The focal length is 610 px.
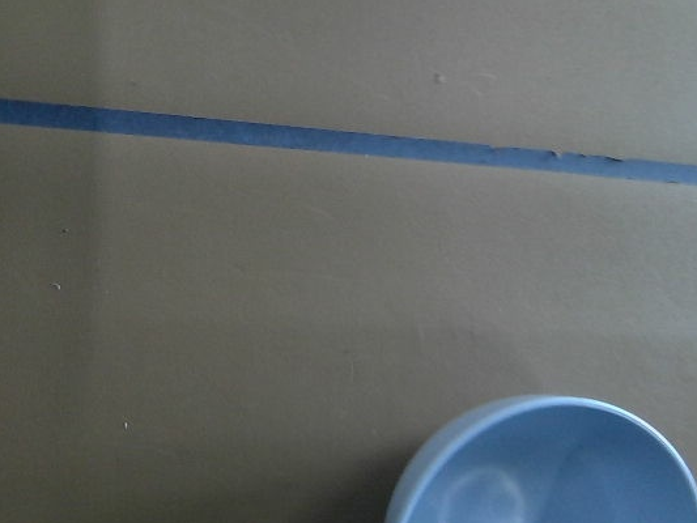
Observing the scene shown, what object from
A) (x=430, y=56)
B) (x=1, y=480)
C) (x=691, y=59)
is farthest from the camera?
(x=691, y=59)

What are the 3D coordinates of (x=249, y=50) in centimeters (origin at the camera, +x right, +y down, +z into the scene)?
(-4.3, -9.0, 26.1)

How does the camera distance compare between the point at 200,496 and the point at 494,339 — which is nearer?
the point at 200,496

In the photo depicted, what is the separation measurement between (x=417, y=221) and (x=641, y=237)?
4.51 inches

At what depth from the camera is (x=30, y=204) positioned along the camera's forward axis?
9.57 inches

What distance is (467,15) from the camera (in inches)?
11.11

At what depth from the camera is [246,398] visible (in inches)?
10.30

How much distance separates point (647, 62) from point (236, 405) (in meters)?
0.255

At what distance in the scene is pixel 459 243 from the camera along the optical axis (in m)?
0.282

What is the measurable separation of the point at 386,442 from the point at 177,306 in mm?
111

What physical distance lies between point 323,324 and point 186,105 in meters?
0.111

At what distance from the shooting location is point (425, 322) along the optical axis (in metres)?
0.278

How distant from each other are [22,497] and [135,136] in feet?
0.508

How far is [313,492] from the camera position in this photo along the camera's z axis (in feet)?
0.878

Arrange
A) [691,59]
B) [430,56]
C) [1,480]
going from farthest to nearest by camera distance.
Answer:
[691,59], [430,56], [1,480]

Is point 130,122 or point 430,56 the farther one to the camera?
point 430,56

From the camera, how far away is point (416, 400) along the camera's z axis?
278 millimetres

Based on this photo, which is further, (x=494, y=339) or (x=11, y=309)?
(x=494, y=339)

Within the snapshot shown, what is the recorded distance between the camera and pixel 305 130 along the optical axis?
267mm

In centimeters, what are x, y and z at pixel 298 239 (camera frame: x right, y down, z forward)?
(-2.2, -0.9, 26.6)

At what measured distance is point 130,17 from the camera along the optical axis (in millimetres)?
251

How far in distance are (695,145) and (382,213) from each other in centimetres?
16.5

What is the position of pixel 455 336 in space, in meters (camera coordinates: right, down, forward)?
(0.049, 0.035, 0.282)
